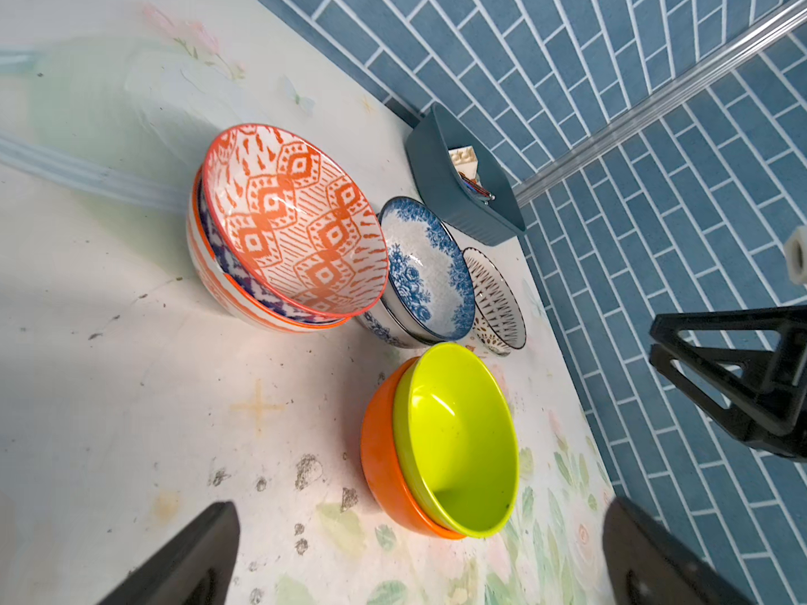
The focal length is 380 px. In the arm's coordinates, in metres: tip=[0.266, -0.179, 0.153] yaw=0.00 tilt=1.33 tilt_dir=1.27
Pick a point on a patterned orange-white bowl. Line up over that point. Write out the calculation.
Patterned orange-white bowl: pixel (290, 208)
Spot straight below the gripper: (169, 565)
Gap right in the image ~ -0.015 m, ignoring height (the point only appears right of the landing spot because of the viewpoint)
Gap up in the image ~ 0.186 m
Image right, in the arm's axes = (cos(yaw), sin(yaw)) = (cos(0.00), sin(0.00)) = (1.000, 0.000)
Image up, in the arm's axes = (-sin(yaw), cos(yaw)) = (0.000, 1.000)
Move = gap right * image right + gap up * image up = -0.015 * (1.000, 0.000) + 0.186 * (0.000, 1.000) = (-0.015, 0.186) m
Target = tip + move = (0.266, -0.179) + (-0.015, 0.186) = (0.251, 0.007) m
Length of the move = sqrt((-0.015)**2 + 0.186**2) = 0.187 m
Lined up before moving (within 0.02 m)? 0.187 >= 0.02, so no
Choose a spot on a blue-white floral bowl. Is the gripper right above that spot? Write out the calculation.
Blue-white floral bowl: pixel (428, 298)
Spot straight below the gripper: (169, 565)
Gap right in the image ~ 0.122 m
Gap up in the image ~ 0.190 m
Image right, in the arm's axes = (cos(yaw), sin(yaw)) = (cos(0.00), sin(0.00)) = (1.000, 0.000)
Image up, in the arm's axes = (-sin(yaw), cos(yaw)) = (0.000, 1.000)
Move = gap right * image right + gap up * image up = 0.122 * (1.000, 0.000) + 0.190 * (0.000, 1.000) = (0.122, 0.190) m
Target = tip + move = (0.266, -0.179) + (0.122, 0.190) = (0.388, 0.011) m
Length of the move = sqrt(0.122**2 + 0.190**2) = 0.226 m
Lined up (within 0.02 m)? 0.226 >= 0.02, so no
